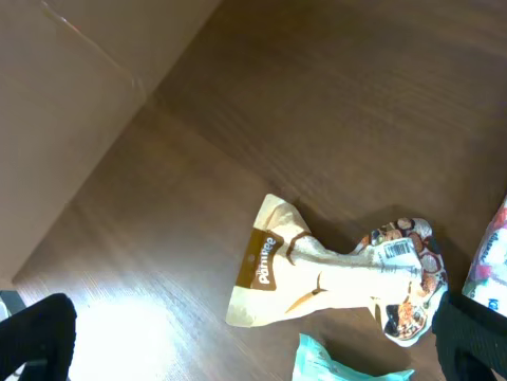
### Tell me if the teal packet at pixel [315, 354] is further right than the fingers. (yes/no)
yes

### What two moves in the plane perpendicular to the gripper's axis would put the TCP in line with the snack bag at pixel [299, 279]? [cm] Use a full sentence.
In gripper coordinates, pointing the fingers straight at the snack bag at pixel [299, 279] calls for a shift of 3.4cm right and 16.9cm down.

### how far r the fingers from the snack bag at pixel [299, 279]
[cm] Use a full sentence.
The distance separating the snack bag at pixel [299, 279] from the fingertips is 27.3cm.

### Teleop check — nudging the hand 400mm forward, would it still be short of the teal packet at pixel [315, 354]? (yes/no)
no

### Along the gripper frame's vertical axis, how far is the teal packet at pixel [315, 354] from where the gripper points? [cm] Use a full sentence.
The up/down offset of the teal packet at pixel [315, 354] from the tool axis, in the gripper's own frame, is 22.4cm down.

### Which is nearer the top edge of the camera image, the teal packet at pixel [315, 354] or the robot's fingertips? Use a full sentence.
The robot's fingertips are nearer the top of the camera image than the teal packet at pixel [315, 354].

